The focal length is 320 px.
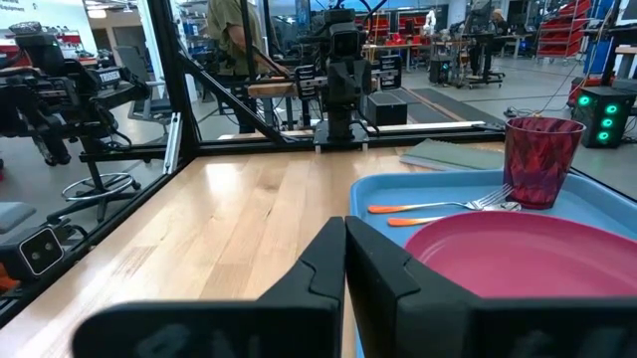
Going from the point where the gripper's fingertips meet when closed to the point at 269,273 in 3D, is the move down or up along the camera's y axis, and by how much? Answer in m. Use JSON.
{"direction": "down", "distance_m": 0.087}

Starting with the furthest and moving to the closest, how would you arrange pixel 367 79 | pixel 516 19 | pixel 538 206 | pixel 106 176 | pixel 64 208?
pixel 516 19 > pixel 106 176 > pixel 64 208 > pixel 367 79 > pixel 538 206

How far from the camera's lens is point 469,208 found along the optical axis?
46.2 cm

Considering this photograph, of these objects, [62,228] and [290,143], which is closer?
[62,228]

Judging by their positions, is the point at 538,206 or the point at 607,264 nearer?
the point at 607,264

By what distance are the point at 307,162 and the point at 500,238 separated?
40.2 cm

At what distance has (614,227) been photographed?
1.309 ft

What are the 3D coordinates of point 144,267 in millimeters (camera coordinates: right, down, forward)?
(-205, 106, 379)

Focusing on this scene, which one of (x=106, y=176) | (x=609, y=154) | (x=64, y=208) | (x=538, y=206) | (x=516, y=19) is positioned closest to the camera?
(x=538, y=206)

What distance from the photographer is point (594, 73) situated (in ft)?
11.458

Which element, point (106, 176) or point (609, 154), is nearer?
point (106, 176)

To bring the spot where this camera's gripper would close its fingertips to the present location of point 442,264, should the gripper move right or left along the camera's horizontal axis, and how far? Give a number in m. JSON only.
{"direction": "right", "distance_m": 0.120}

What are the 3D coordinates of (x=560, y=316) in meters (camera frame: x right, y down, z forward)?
(0.026, 0.015, 0.034)

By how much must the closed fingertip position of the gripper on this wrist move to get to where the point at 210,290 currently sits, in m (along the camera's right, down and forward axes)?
(-0.123, 0.100, 0.227)

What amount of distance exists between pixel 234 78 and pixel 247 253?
1.867 metres

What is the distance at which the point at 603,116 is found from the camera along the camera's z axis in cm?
285.0

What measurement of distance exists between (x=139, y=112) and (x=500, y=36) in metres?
4.761

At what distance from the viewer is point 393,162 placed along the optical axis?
0.646 metres

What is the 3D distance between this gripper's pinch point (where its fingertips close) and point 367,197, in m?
0.402

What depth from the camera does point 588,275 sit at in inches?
12.43

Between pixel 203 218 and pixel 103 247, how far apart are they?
132mm

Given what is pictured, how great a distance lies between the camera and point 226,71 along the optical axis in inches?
80.63

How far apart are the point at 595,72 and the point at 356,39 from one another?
4280 millimetres

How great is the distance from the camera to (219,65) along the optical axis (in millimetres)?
2037

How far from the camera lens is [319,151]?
0.729 meters

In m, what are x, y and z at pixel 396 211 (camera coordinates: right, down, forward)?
(0.114, 0.048, 0.467)

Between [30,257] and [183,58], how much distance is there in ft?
1.602
